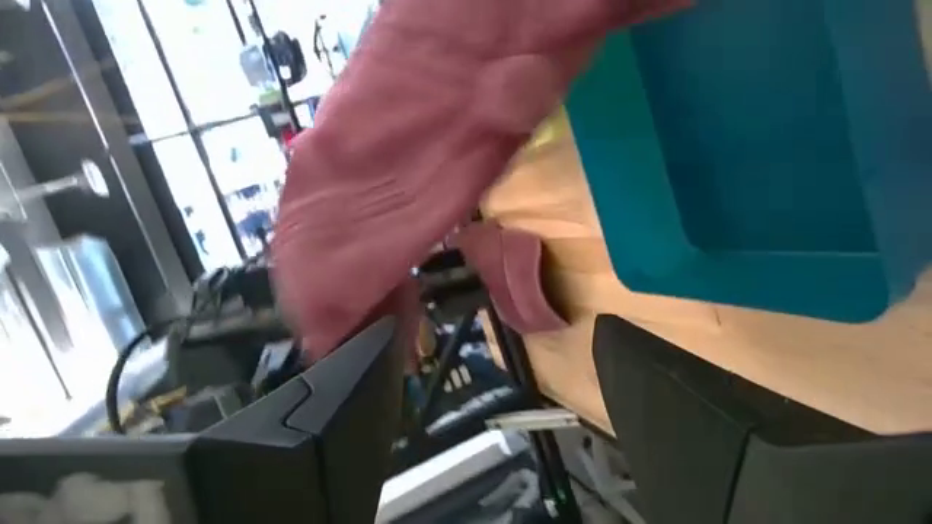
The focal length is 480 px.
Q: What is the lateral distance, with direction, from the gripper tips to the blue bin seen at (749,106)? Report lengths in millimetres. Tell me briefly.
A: 166 millimetres right, roughly.
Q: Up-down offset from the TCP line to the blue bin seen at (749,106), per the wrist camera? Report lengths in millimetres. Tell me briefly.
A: Jog 43 millimetres up.
